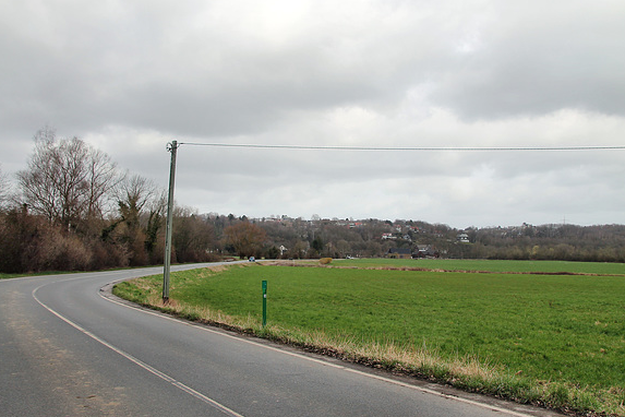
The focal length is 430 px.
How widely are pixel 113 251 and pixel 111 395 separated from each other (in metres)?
51.9

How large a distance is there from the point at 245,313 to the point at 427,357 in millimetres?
13318

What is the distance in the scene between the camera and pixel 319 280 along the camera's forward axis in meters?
47.5

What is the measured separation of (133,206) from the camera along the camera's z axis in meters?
61.9

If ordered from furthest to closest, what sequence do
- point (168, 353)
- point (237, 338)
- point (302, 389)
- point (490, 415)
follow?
point (237, 338)
point (168, 353)
point (302, 389)
point (490, 415)

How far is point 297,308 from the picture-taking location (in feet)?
78.1

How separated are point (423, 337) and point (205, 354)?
8.58 meters

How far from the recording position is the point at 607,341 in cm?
1510

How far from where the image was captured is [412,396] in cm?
637

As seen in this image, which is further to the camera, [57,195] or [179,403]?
[57,195]

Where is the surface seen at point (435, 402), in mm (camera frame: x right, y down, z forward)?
(1771, 2783, 6123)

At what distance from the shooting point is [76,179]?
50.9 meters

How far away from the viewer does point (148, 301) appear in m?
19.4

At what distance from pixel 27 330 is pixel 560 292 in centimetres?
3656

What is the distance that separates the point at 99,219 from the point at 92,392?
53995 millimetres

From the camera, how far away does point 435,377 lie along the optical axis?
24.5ft

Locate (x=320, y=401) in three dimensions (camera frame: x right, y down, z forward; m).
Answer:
(0.11, 2.73, 6.06)

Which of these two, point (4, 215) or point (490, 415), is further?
point (4, 215)

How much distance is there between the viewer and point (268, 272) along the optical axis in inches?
2329

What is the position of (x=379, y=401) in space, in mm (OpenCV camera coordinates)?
(955, 2764, 6127)

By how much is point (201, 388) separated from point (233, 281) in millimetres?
36221

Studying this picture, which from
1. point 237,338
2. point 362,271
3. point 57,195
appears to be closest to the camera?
point 237,338

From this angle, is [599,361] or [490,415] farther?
[599,361]
